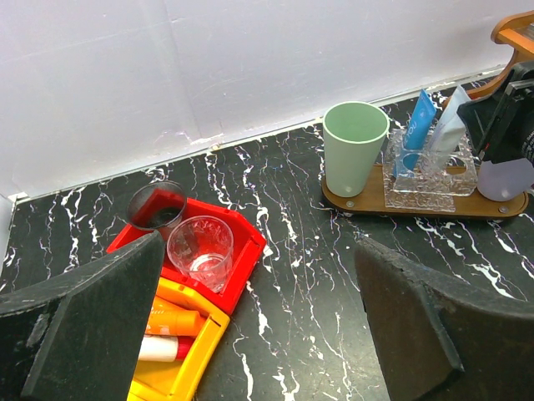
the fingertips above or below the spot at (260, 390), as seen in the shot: above
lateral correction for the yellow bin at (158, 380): left
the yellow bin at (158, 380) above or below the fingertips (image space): below
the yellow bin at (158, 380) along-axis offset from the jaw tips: 7 millimeters
